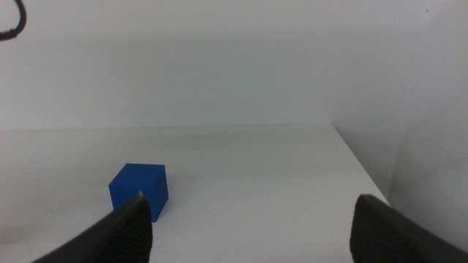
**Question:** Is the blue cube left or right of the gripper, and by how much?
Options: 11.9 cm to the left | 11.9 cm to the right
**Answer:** 11.9 cm to the left

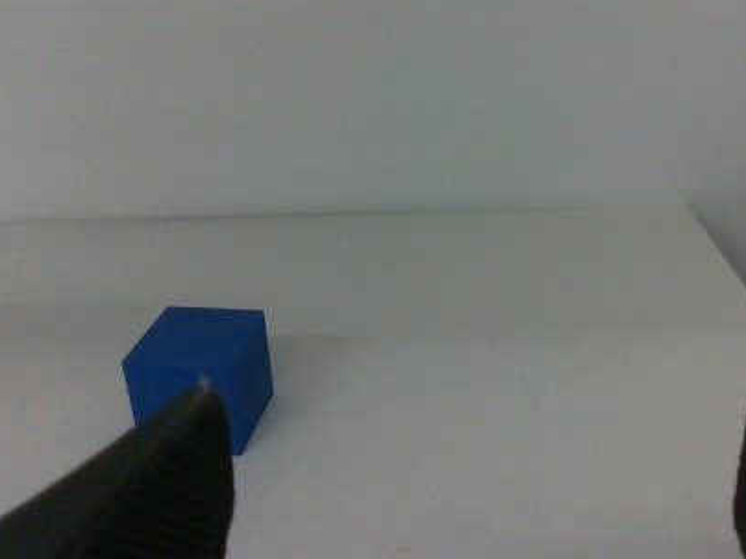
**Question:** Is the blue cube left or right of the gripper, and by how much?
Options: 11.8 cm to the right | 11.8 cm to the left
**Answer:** 11.8 cm to the left

